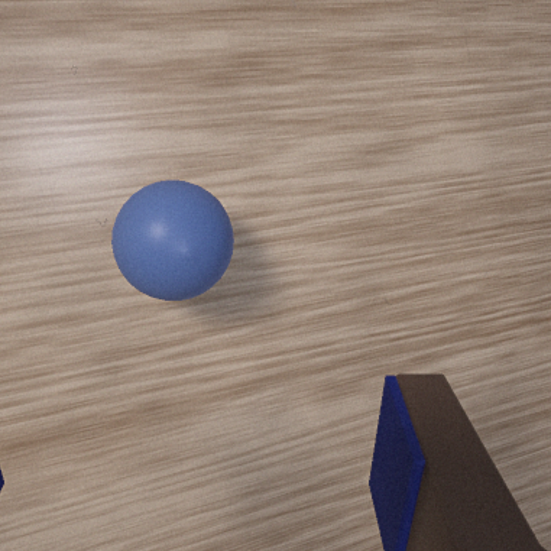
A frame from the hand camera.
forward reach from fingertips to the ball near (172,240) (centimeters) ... 7.0
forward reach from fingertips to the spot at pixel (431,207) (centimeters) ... 14.0
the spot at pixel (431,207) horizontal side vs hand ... right
